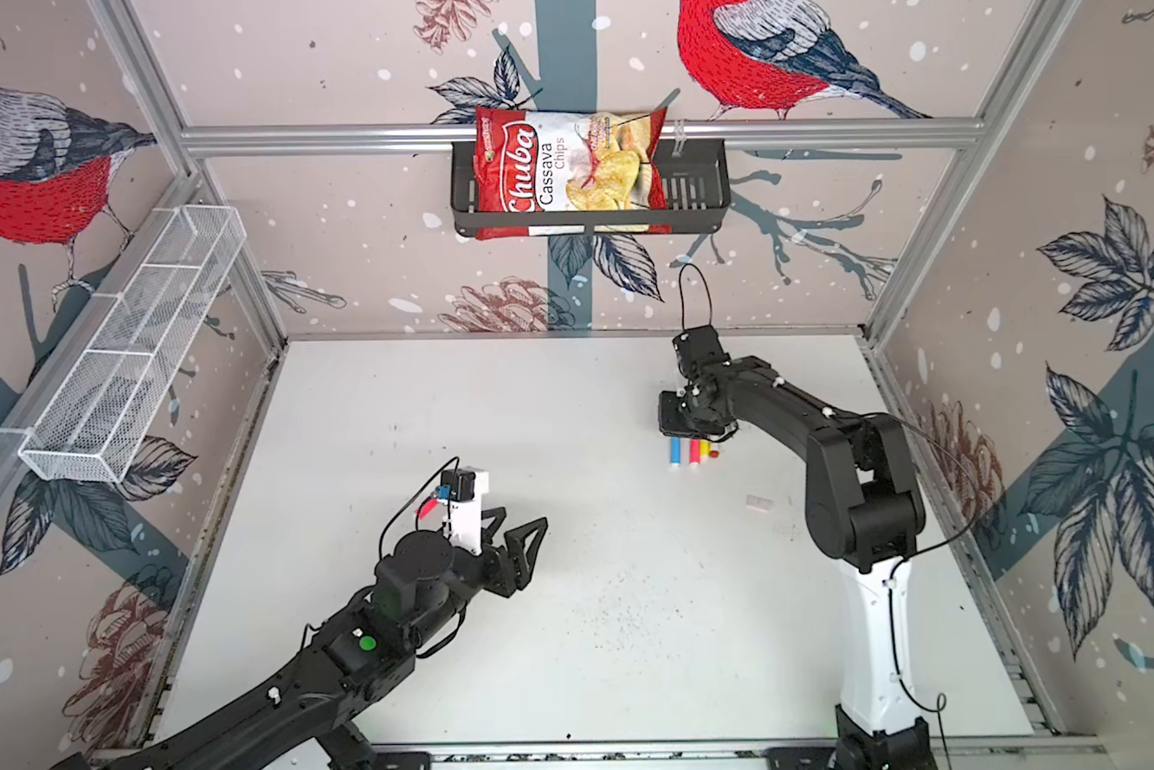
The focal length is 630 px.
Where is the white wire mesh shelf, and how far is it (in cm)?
(155, 304), 84.8 cm
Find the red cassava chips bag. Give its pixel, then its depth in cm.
(544, 175), 89.6 cm
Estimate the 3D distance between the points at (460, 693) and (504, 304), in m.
0.695
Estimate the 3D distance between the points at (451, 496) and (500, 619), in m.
0.308
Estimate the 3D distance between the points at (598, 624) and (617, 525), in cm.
15.9
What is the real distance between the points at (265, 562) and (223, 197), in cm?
59.4
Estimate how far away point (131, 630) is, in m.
0.849
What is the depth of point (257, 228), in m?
1.076
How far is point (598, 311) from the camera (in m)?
1.250
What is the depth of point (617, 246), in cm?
114.5
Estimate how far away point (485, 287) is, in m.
1.206
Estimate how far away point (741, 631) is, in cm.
86.7
